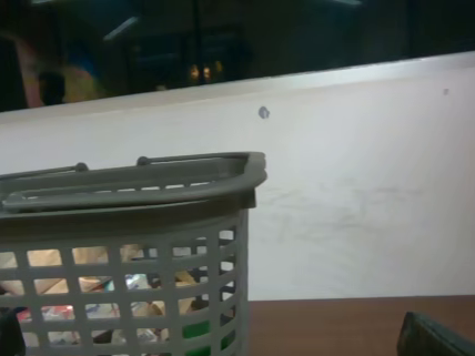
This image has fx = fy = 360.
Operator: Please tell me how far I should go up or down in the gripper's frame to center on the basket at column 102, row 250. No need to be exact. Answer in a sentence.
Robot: Move 7 centimetres down.
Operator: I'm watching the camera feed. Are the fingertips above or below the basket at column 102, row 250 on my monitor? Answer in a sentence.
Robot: In the frame, the fingertips are below the basket at column 102, row 250.
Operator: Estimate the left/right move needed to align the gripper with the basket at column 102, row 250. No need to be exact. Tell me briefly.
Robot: 8 centimetres to the left, approximately.
